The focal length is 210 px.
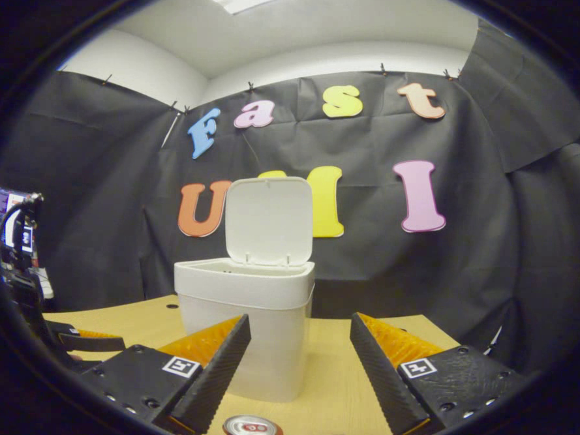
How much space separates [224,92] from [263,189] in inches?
60.05

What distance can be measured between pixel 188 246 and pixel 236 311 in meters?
0.81

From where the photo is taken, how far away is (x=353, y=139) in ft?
2.56

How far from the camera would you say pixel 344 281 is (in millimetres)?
684

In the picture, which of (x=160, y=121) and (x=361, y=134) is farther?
(x=160, y=121)

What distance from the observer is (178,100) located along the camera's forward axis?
1.26m

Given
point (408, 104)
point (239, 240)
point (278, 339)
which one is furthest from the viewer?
point (408, 104)

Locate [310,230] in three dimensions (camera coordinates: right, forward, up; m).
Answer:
(0.042, 0.415, -0.030)

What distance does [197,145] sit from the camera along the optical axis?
1075 mm

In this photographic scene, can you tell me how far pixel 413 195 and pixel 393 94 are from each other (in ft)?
1.94

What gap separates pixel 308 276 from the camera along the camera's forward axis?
0.27m

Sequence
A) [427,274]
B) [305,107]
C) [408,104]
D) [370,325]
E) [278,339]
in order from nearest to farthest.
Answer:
[370,325], [278,339], [427,274], [408,104], [305,107]

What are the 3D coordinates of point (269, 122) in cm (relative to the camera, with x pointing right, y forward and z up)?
(-10.7, 94.1, 53.7)

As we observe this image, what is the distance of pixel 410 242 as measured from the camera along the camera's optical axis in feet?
2.04

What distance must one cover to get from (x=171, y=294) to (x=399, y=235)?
1.11 metres

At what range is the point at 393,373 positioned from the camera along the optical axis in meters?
0.06

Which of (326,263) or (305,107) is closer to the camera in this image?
(326,263)

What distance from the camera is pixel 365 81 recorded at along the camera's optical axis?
815 mm

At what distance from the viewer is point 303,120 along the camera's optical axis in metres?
0.88

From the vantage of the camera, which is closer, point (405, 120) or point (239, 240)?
point (239, 240)

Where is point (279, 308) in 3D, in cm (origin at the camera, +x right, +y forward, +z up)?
(-1.4, 23.4, -12.7)

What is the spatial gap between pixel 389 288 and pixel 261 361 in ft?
1.87

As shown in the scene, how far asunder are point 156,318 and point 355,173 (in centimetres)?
97.7
